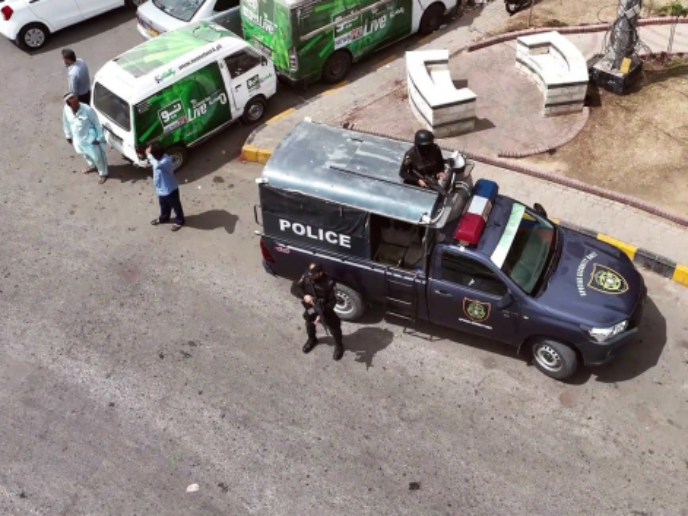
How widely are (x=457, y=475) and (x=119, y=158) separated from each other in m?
8.46

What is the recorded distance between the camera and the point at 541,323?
8.73 metres

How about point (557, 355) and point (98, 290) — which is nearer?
point (557, 355)

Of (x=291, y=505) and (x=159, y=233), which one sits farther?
(x=159, y=233)

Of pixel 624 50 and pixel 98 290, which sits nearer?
pixel 98 290

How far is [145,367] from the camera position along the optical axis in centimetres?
980

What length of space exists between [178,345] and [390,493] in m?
3.58

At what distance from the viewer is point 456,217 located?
911 cm

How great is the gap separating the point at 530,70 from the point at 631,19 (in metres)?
2.02

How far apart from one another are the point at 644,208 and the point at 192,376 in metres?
7.11

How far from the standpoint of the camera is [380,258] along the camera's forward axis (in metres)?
9.52

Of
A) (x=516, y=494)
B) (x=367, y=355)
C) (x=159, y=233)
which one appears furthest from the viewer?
(x=159, y=233)

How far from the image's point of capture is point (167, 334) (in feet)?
33.5

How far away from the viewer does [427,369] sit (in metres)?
9.50

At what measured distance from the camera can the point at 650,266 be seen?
407 inches

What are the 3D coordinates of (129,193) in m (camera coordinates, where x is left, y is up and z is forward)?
(3.57, 1.07, 12.63)

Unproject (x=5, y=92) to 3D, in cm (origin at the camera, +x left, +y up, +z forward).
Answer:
(665, 325, 1511)

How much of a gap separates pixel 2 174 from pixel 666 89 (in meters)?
11.9

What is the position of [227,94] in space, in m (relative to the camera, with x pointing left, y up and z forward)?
(2.02, 2.84, 13.01)

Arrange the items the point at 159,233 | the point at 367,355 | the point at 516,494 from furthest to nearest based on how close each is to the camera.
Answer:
the point at 159,233, the point at 367,355, the point at 516,494

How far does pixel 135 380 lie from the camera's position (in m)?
9.65

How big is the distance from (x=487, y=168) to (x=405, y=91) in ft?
9.65

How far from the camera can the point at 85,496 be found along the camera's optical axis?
849 cm
